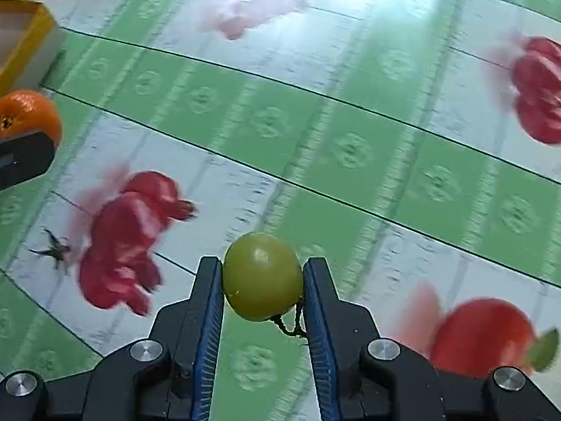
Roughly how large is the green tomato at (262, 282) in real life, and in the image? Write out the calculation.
True span ≈ 2.5 cm
Opposite edges: (262, 232), (262, 320)
Span in the image = 320 − 232 = 88 px
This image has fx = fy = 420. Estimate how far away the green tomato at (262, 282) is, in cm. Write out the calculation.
Distance = focal length × true span / span in the image = 420 × 2.5 / 88 = 11.9 cm
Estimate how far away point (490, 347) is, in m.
0.168
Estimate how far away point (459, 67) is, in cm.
23.7
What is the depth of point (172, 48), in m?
0.291
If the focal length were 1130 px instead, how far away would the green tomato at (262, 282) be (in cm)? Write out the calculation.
Distance = focal length × true span / span in the image = 1130 × 2.5 / 88 = 32.1 cm
